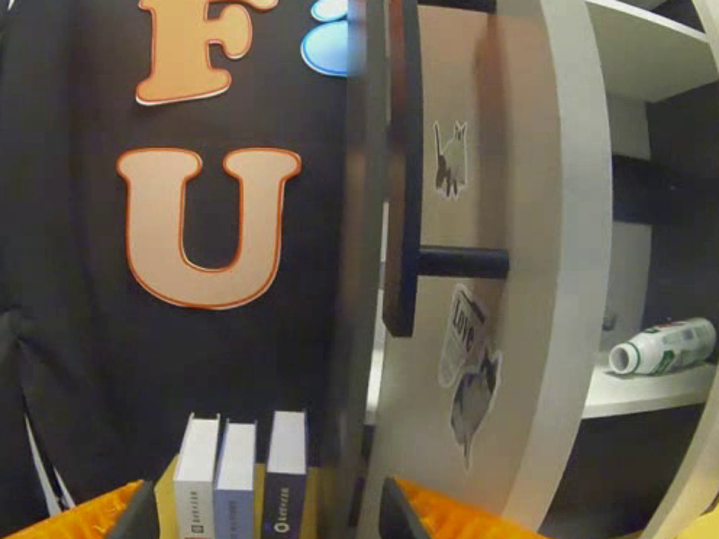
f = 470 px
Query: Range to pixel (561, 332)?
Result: roughly 109 millimeters
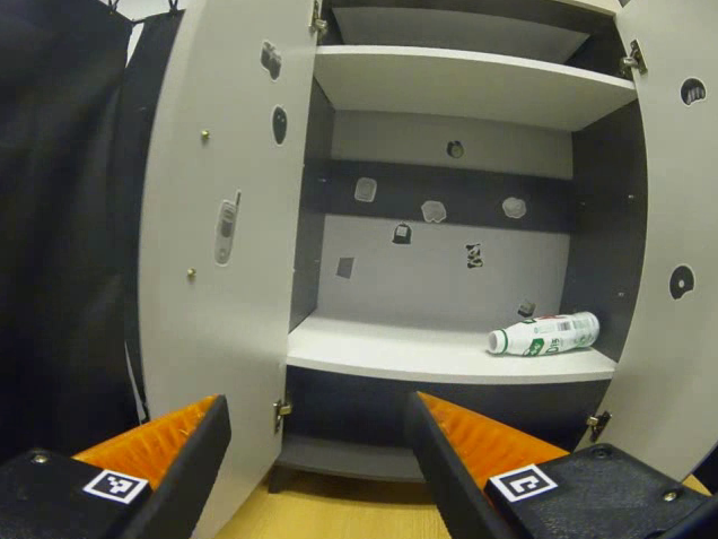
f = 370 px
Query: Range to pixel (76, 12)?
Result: roughly 488 millimeters
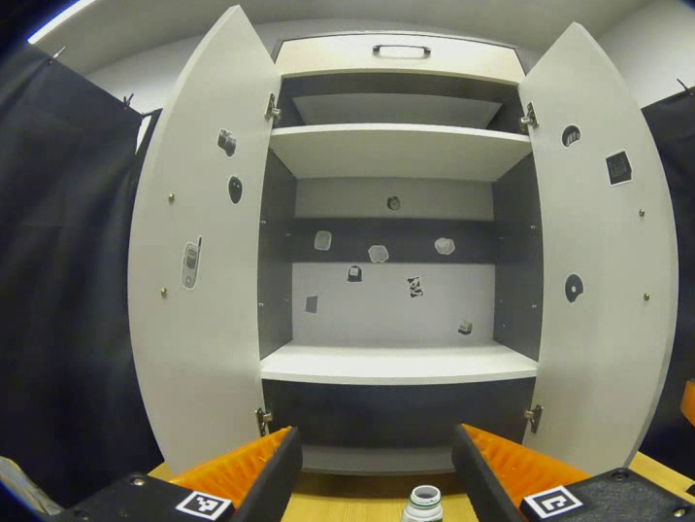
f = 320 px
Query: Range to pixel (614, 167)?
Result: roughly 233 millimeters
